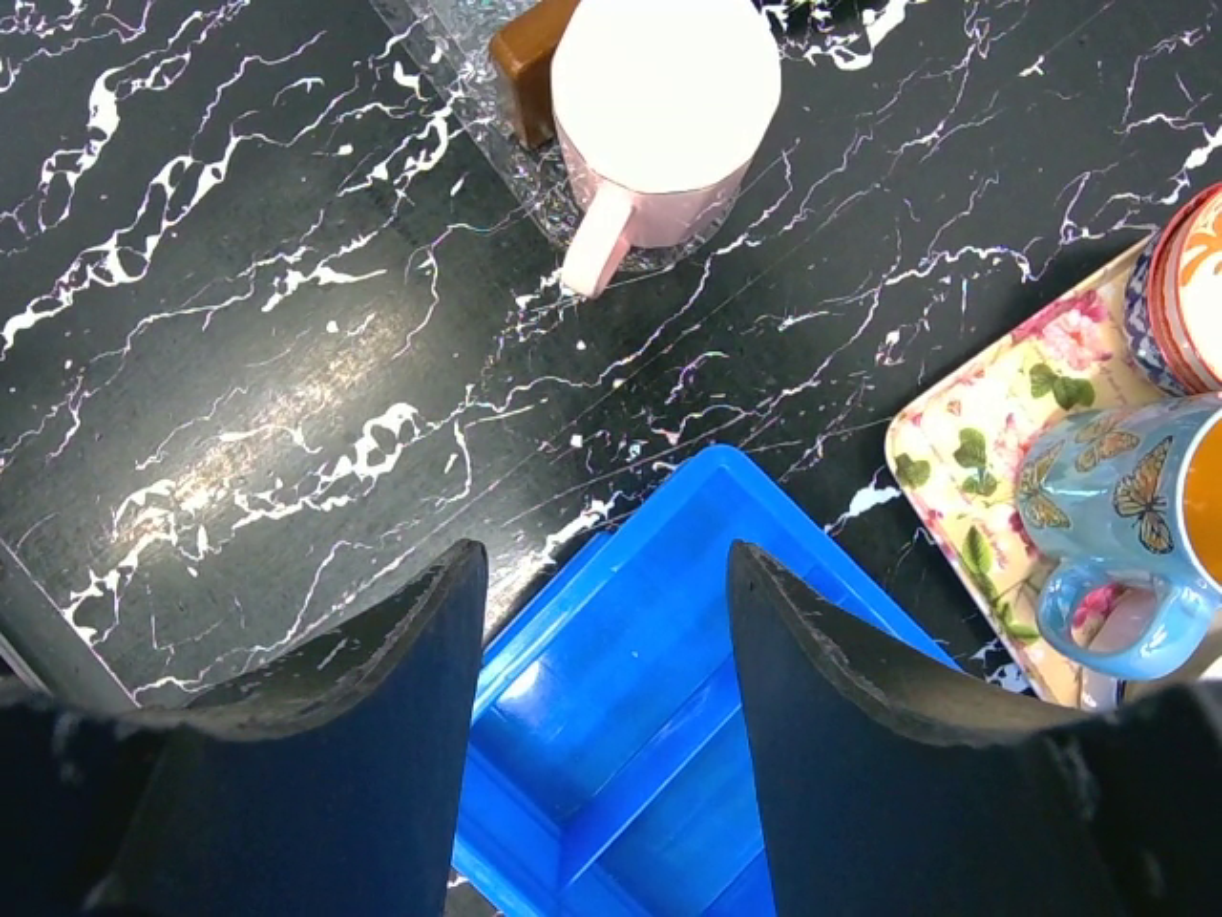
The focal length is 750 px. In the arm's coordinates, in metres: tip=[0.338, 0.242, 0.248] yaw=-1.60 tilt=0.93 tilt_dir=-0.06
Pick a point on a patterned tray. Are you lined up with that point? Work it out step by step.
Patterned tray: at (957, 444)
Where the gripper would land if lowered vertically: (596, 532)
Gap right in the picture ~ 0.188 m
Gap up in the picture ~ 0.045 m
Picture right, in the arm's axes = (cos(yaw), sin(yaw)) = (cos(-1.60), sin(-1.60)) = (-0.029, -1.000)
Picture up, in the arm's axes = (-sin(yaw), cos(yaw)) = (1.000, -0.029)
Move = gap right * picture right + gap up * picture up = 0.188 * (-0.029, -1.000) + 0.045 * (1.000, -0.029) = (0.040, -0.189) m
Goal = tip + move = (0.338, 0.242) + (0.040, -0.189) = (0.378, 0.053) m
Distance to move = sqrt(0.040**2 + (-0.189)**2) = 0.193 m
Lined up (within 0.02 m)? 0.193 >= 0.02, so no
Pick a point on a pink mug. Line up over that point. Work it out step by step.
Pink mug: at (663, 85)
Where the gripper would land if lowered vertically: (596, 532)
Gap right in the picture ~ 0.022 m
Gap up in the picture ~ 0.163 m
Picture right, in the arm's axes = (cos(yaw), sin(yaw)) = (cos(-1.60), sin(-1.60)) = (-0.029, -1.000)
Picture up, in the arm's axes = (-sin(yaw), cos(yaw)) = (1.000, -0.029)
Move = gap right * picture right + gap up * picture up = 0.022 * (-0.029, -1.000) + 0.163 * (1.000, -0.029) = (0.162, -0.027) m
Goal = tip + move = (0.338, 0.242) + (0.162, -0.027) = (0.500, 0.215) m
Distance to move = sqrt(0.162**2 + (-0.027)**2) = 0.164 m
Lined up before moving (within 0.02 m)? 0.164 >= 0.02, so no
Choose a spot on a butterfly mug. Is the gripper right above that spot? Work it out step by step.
Butterfly mug: at (1121, 482)
Where the gripper would land if lowered vertically: (596, 532)
Gap right in the picture ~ 0.213 m
Gap up in the picture ~ 0.021 m
Picture right, in the arm's axes = (cos(yaw), sin(yaw)) = (cos(-1.60), sin(-1.60)) = (-0.029, -1.000)
Picture up, in the arm's axes = (-sin(yaw), cos(yaw)) = (1.000, -0.029)
Move = gap right * picture right + gap up * picture up = 0.213 * (-0.029, -1.000) + 0.021 * (1.000, -0.029) = (0.015, -0.214) m
Goal = tip + move = (0.338, 0.242) + (0.015, -0.214) = (0.353, 0.028) m
Distance to move = sqrt(0.015**2 + (-0.214)**2) = 0.215 m
Lined up (within 0.02 m)? 0.215 >= 0.02, so no
